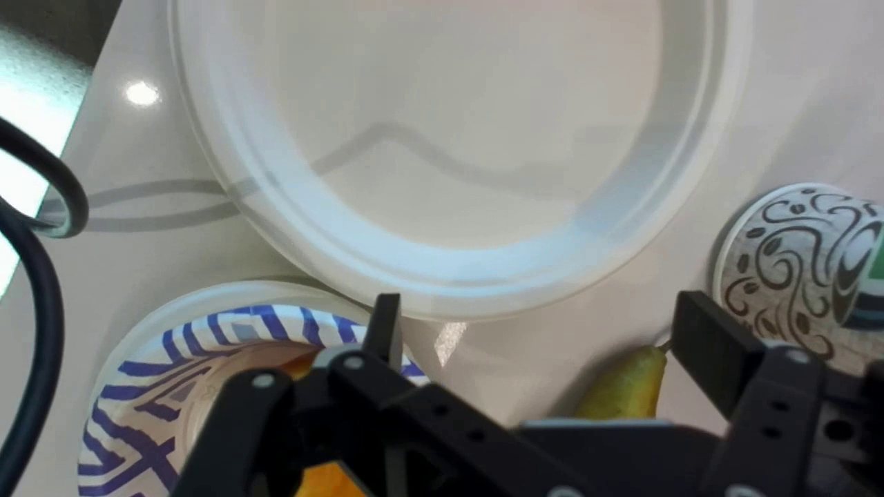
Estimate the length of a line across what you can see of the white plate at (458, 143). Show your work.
True size ≈ 20.9 cm
Edges: (213, 159), (709, 159)
Size in pixels = 709 − 213 = 496 px
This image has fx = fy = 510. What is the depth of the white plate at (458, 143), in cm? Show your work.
Depth = focal length × true size / size in pixels = 510 × 20.9 / 496 = 21.5 cm
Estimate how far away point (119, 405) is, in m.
0.20
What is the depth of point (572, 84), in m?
0.22
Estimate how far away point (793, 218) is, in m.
0.22
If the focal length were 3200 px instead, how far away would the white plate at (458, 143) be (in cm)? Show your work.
Depth = focal length × true size / size in pixels = 3200 × 20.9 / 496 = 134.8 cm
